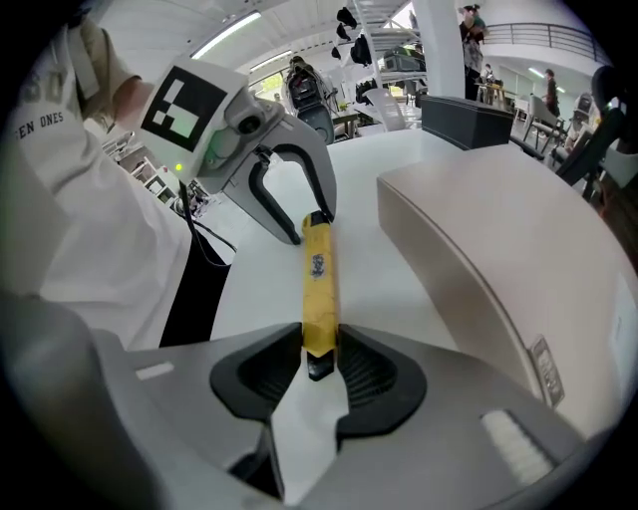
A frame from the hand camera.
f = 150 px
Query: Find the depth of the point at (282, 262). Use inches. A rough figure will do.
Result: 7
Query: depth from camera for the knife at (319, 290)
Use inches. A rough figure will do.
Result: 5
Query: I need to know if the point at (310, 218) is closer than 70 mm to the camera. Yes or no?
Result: No
